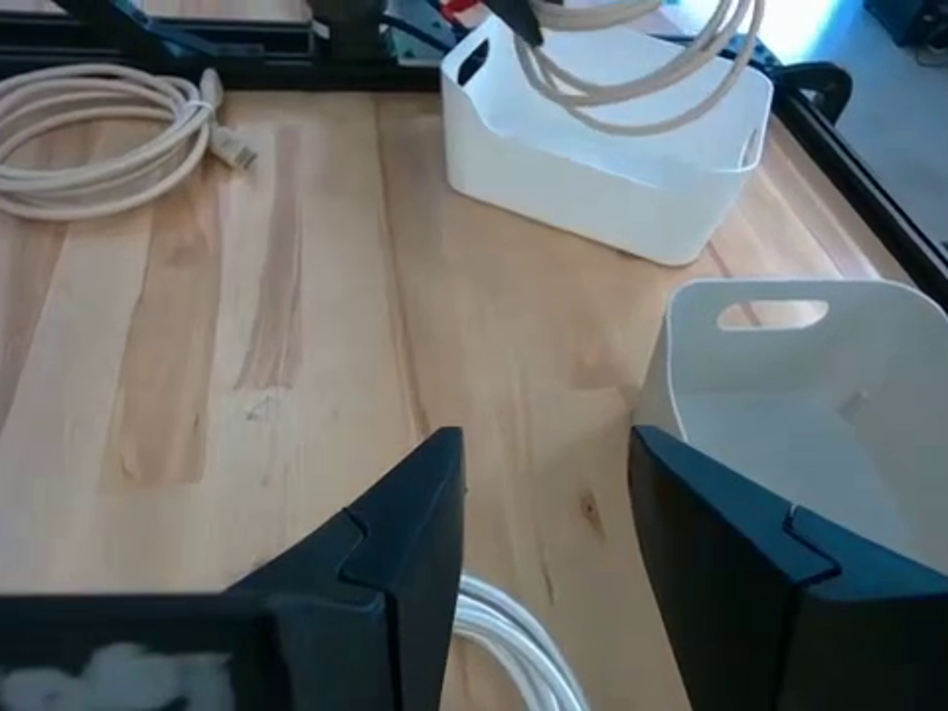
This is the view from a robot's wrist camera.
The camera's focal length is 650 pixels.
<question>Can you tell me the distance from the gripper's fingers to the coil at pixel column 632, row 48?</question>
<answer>The fingertips are 16.6 inches from the coil at pixel column 632, row 48.</answer>
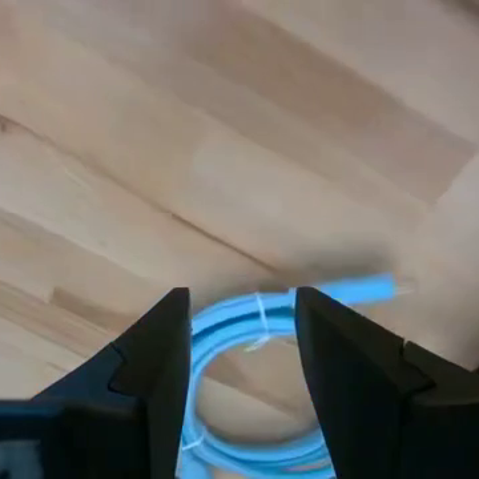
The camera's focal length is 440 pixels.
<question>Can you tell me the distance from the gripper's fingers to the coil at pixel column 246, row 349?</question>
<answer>The fingertips are 6.2 inches from the coil at pixel column 246, row 349.</answer>
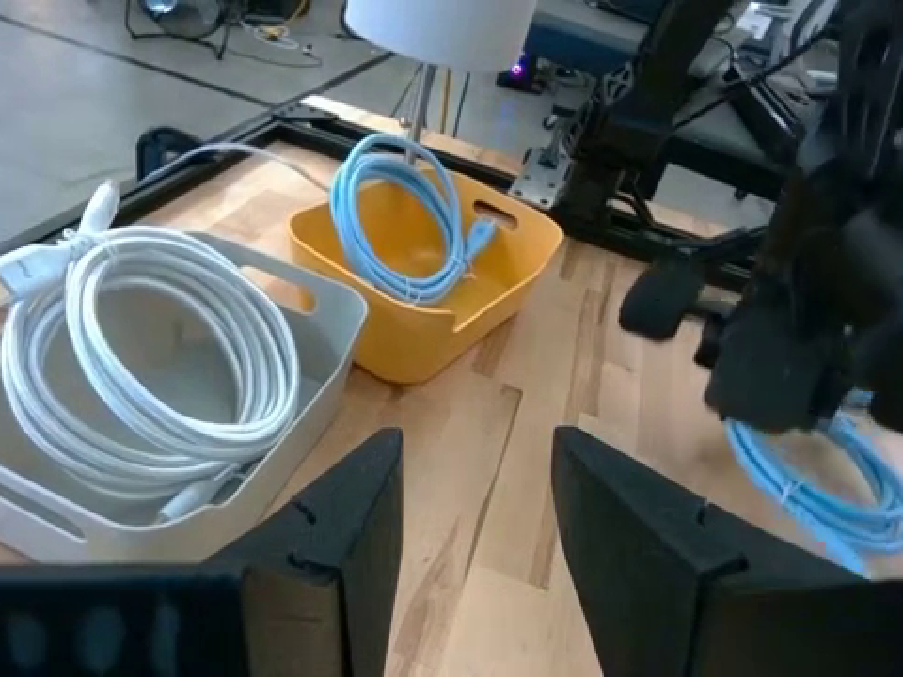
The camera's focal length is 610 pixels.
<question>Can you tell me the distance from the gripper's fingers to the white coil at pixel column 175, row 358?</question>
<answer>The fingertips are 13.5 inches from the white coil at pixel column 175, row 358.</answer>
